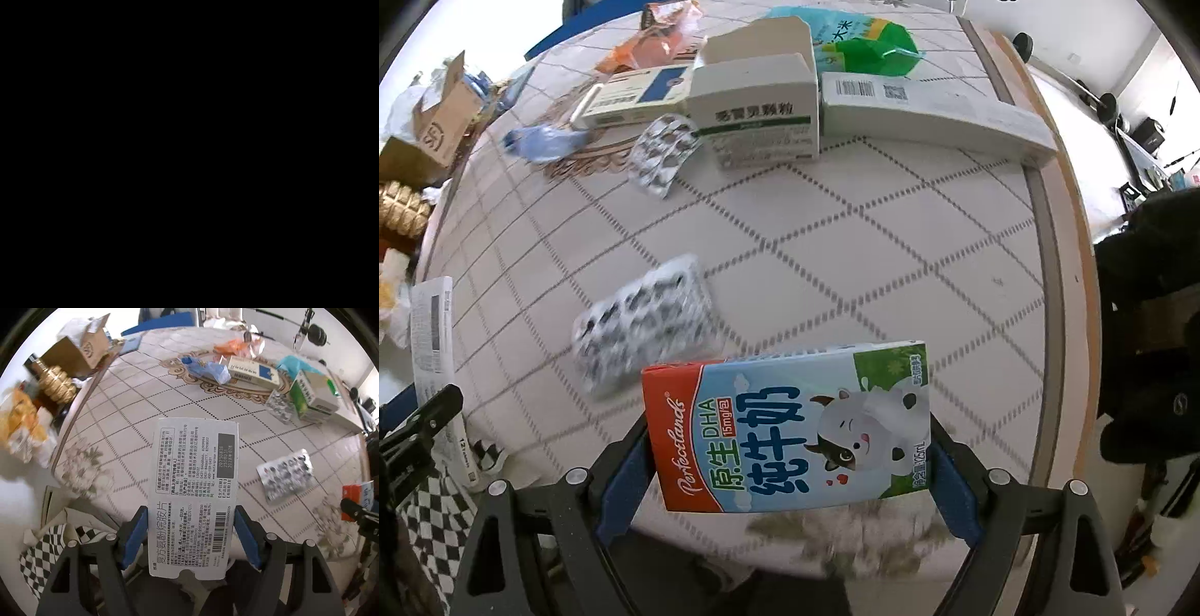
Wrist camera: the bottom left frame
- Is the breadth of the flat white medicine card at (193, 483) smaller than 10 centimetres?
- yes
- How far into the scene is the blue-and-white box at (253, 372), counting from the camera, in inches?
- approximately 10.4 inches
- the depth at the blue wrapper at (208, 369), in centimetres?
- approximately 25.5 centimetres
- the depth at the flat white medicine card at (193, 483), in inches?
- approximately 4.2 inches
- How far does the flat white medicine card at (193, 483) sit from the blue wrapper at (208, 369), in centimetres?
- approximately 26.9 centimetres
